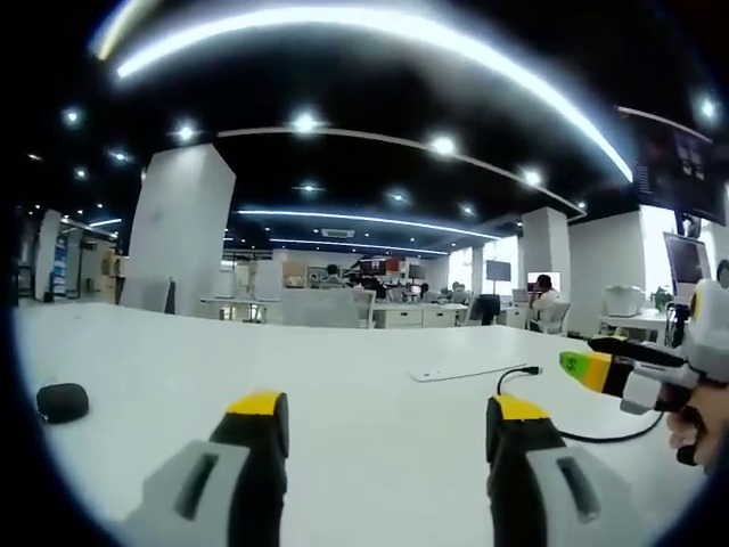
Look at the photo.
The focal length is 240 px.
Input: Estimate depth: the flat white plate at (467, 372). (Unit: m) Answer in a sentence.
Output: The picture puts the flat white plate at (467, 372) at a depth of 0.48 meters.
Input: When you look at this photo, can you tell me which of the two, pixel (327, 244) or the white desktop at (343, 376), is positioned farther away from the camera that took it? Answer in a sentence.
Output: Of the pair pixel (327, 244) and the white desktop at (343, 376), the one farther out is pixel (327, 244).
Input: What's the range from the camera to pixel (516, 139), in m? Answer in a sentence.
Output: The distance between the lens and pixel (516, 139) is 2.39 meters.
Input: From this vantage point, how far off is pixel (490, 360), in m? Answer in a sentence.
Output: Measured from the camera, pixel (490, 360) is 0.56 meters away.
Input: From where the camera stands, is pixel (416, 137) or pixel (287, 246) closer? Answer in a sentence.
Output: Depth-wise, of pixel (416, 137) and pixel (287, 246), the nearer is pixel (416, 137).
